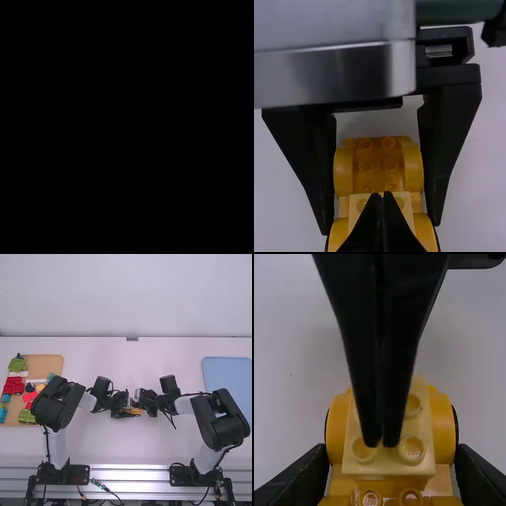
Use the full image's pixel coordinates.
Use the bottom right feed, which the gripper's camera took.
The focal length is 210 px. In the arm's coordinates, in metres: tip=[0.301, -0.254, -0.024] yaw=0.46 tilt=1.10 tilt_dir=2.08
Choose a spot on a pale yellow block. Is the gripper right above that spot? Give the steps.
Pale yellow block: pixel (387, 465)
Going straight down, the gripper lands at: (389, 456)
Error right in the image ≈ 0.001 m
Error up in the image ≈ -0.009 m
Image right, in the arm's axes = (cos(yaw), sin(yaw)) = (cos(0.46), sin(0.46)) = (0.896, 0.444)
Image up, in the arm's axes = (-sin(yaw), cos(yaw)) = (-0.444, 0.896)
Move = error right × image right + error up × image up = 0.001 × (0.896, 0.444) + (-0.009) × (-0.444, 0.896) = (0.005, -0.008) m
New position = tip + move = (0.301, -0.254) + (0.005, -0.008) = (0.306, -0.262) m
Length of the move = √(0.005² + (-0.008)²) = 0.009 m
Lined up (within 0.02 m)? 0.009 < 0.02, so yes
